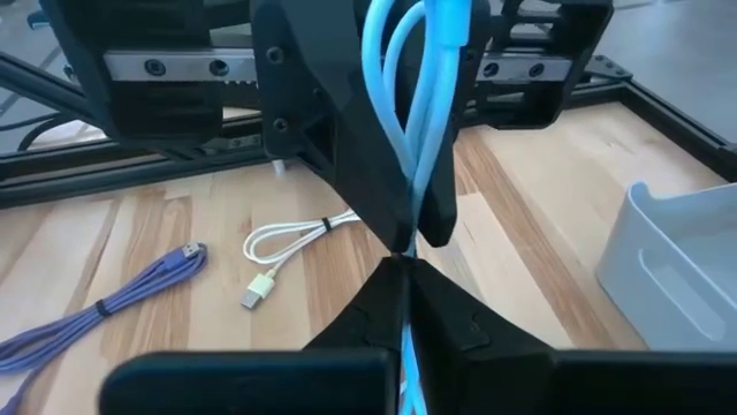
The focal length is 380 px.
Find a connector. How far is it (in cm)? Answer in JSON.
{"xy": [261, 284], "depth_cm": 30.3}
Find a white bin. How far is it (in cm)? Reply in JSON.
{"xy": [666, 271], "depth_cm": 21.5}
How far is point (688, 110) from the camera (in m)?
0.403
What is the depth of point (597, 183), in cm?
36.0
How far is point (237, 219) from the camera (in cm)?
36.3
